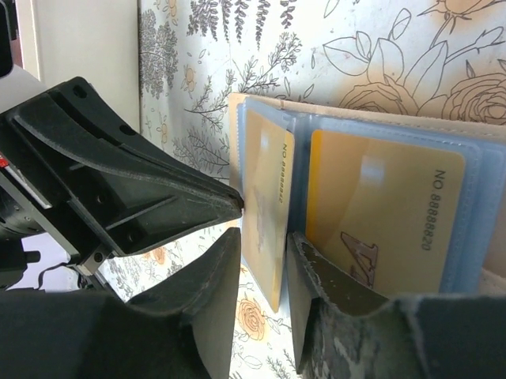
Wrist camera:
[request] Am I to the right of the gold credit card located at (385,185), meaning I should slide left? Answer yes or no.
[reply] no
